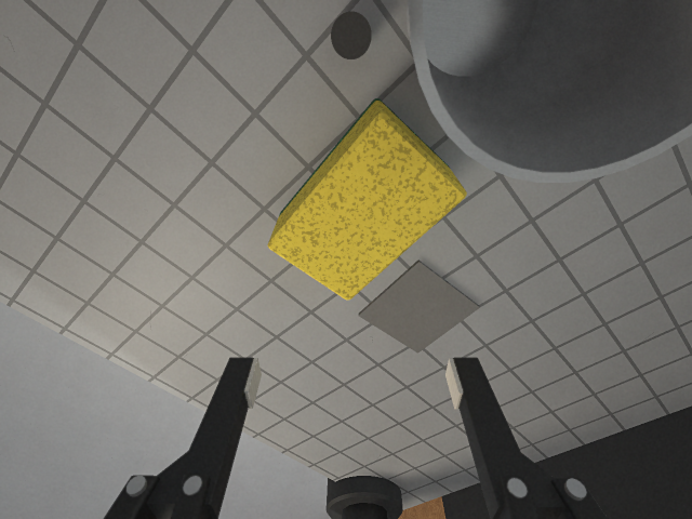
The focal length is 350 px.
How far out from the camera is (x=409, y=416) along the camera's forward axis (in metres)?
0.336

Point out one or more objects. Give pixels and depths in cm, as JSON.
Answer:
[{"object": "sponge", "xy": [366, 203], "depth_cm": 17.1}, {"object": "tile", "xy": [418, 307], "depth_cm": 25.8}, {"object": "cup", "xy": [556, 81], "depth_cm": 13.4}, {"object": "cylinder", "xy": [350, 35], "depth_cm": 14.9}]

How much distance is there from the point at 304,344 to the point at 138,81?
20.4 cm

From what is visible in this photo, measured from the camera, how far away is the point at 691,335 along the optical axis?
0.894ft

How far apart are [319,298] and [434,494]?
1.075ft

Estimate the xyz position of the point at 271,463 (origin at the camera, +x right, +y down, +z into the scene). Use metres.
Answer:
(-0.423, 1.165, 2.004)

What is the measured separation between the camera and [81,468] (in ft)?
6.796

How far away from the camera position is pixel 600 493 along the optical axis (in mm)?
441

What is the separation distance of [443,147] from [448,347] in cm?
16.2

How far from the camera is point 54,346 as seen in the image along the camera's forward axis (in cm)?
149.9

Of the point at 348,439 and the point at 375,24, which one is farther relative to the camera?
the point at 348,439

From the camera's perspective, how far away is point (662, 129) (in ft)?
0.303

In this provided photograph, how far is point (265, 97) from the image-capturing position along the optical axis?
0.184 metres

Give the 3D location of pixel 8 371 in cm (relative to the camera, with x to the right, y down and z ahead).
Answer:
(-153.6, 50.9, 159.4)

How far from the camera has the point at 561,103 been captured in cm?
12.4

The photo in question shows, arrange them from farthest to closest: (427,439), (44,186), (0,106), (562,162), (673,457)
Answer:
1. (673,457)
2. (427,439)
3. (44,186)
4. (0,106)
5. (562,162)

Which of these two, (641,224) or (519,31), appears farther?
(641,224)

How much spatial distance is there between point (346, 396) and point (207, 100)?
26.0cm
